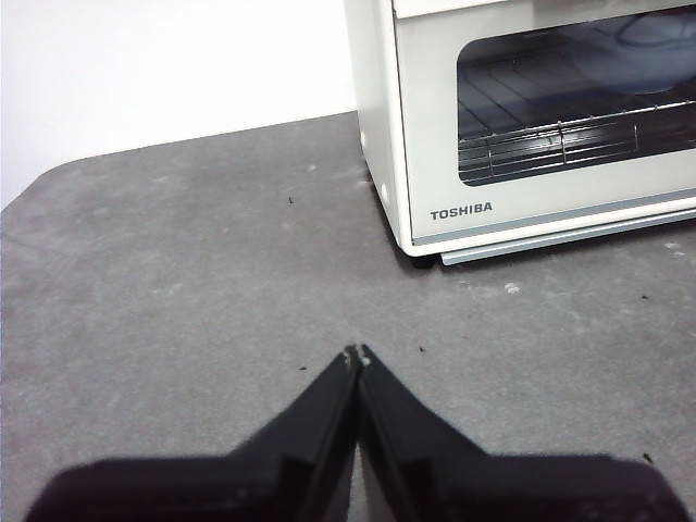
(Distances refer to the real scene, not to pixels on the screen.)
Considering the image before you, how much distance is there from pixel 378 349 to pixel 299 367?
0.162 feet

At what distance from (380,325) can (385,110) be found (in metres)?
0.135

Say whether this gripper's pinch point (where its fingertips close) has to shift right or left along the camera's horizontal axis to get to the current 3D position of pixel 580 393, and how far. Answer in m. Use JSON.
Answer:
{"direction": "right", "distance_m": 0.114}

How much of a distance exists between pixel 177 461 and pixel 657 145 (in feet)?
1.150

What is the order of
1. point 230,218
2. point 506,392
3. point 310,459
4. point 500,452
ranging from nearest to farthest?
point 310,459
point 500,452
point 506,392
point 230,218

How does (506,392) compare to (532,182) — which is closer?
(506,392)

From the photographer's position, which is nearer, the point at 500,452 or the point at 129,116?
the point at 500,452

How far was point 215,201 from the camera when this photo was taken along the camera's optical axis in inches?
20.43

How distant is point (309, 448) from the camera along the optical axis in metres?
0.080

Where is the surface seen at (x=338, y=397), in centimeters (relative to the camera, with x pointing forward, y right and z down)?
(9.9, -0.3, 2.7)

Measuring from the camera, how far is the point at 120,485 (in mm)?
54

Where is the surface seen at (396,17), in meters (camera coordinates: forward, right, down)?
(0.257, 0.021, -0.126)

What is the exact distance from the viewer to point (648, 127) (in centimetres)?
31.1

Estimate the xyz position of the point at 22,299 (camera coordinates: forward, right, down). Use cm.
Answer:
(40.6, -27.3, 3.1)

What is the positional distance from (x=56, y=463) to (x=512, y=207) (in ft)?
1.007

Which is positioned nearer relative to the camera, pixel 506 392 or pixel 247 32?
pixel 506 392

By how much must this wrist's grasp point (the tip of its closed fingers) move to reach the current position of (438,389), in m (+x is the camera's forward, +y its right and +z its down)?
(0.147, 0.044, 0.041)

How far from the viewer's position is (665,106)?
1.000 feet

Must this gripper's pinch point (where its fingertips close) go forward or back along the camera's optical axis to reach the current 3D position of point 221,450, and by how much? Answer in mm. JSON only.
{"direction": "forward", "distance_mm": 134}

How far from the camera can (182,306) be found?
36.8cm

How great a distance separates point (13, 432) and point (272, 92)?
52.9cm

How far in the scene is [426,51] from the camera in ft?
0.877

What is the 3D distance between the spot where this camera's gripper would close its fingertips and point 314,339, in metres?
0.197

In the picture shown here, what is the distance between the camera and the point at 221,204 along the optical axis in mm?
509

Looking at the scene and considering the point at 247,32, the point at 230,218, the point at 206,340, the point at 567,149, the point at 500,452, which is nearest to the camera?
the point at 500,452

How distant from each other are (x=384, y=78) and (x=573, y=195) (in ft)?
0.489

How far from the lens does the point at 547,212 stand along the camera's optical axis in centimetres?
33.2
